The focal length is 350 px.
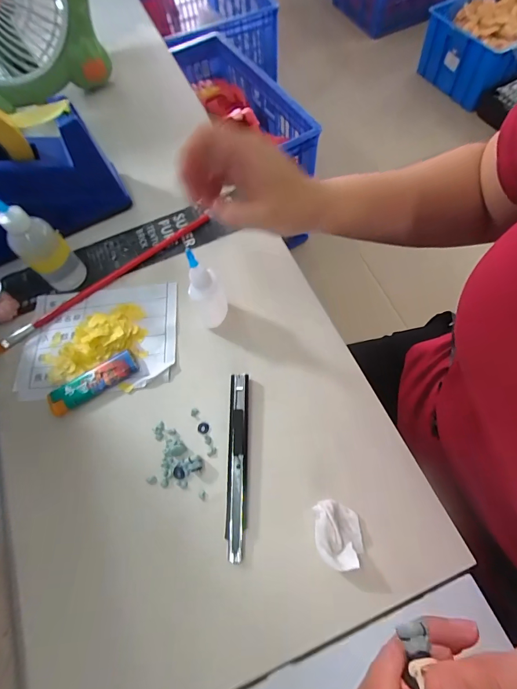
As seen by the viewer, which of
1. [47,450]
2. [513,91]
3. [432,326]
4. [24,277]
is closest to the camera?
[47,450]

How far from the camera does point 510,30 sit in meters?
1.485

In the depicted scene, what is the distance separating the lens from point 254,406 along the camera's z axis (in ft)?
0.951

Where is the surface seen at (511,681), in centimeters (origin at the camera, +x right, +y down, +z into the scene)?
(9.1, 12.1, 12.7)

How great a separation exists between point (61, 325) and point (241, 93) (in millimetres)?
1199

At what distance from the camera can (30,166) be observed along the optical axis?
0.325 meters

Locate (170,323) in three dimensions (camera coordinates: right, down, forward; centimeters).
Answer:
(-8.3, -2.0, 33.1)

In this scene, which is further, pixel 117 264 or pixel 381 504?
pixel 117 264

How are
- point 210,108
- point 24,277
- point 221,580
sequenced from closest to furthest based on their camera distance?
point 221,580 < point 24,277 < point 210,108

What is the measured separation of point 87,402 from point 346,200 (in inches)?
10.82

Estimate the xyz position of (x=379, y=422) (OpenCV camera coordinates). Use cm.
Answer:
(9.4, 6.1, 27.6)

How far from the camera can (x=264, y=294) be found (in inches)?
13.02

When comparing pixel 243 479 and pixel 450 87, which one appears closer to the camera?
pixel 243 479

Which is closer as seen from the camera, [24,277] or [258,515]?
[258,515]

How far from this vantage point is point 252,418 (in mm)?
286

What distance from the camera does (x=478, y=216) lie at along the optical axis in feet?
1.055

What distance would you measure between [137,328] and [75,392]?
0.075 metres

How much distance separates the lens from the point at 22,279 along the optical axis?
36.8cm

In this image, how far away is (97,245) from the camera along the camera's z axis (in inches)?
14.93

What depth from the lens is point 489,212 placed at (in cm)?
32.1

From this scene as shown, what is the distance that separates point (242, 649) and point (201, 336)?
0.747ft

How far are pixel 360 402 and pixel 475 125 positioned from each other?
5.902 ft

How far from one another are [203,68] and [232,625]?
153.6cm
